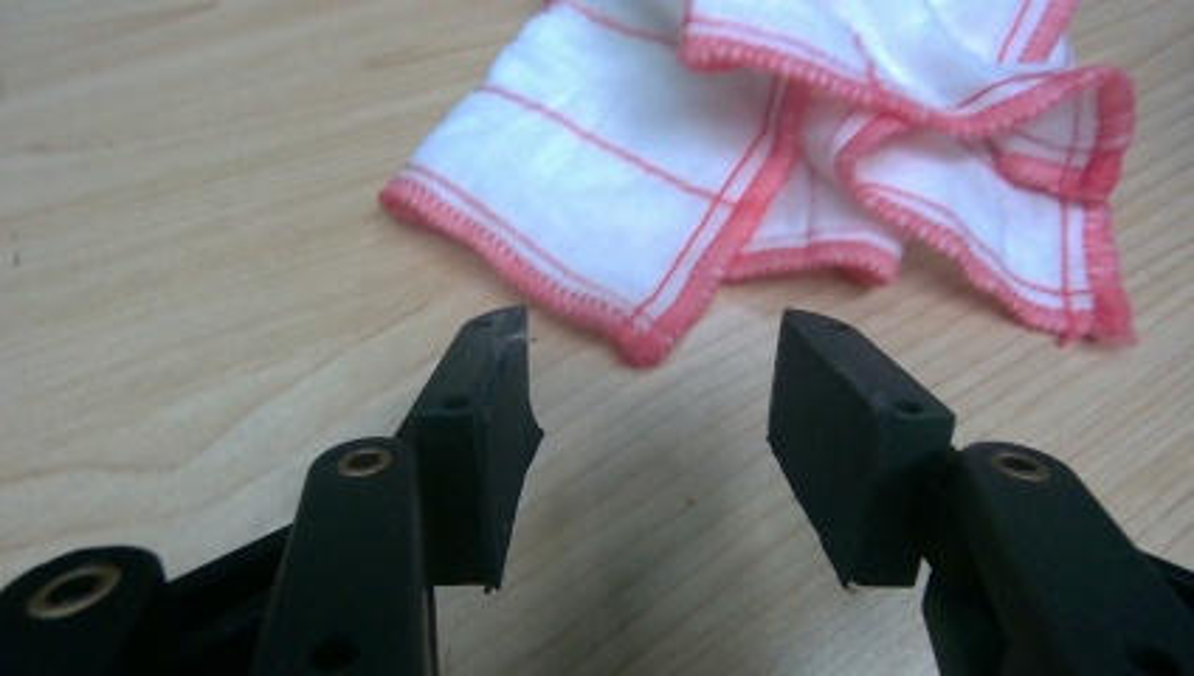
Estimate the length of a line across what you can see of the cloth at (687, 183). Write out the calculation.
Physical span ~ 17.9 cm
Edges: (392, 183), (1116, 183)
Span in pixels = 1116 - 392 = 724 px
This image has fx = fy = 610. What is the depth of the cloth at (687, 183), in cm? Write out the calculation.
Depth = focal length * physical span / span in pixels = 610 * 17.9 / 724 = 15.1 cm
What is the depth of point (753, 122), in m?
0.159
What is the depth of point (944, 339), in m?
0.139
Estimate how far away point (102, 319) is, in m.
0.136
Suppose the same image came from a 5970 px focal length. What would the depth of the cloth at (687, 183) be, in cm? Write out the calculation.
Depth = focal length * physical span / span in pixels = 5970 * 17.9 / 724 = 147.6 cm
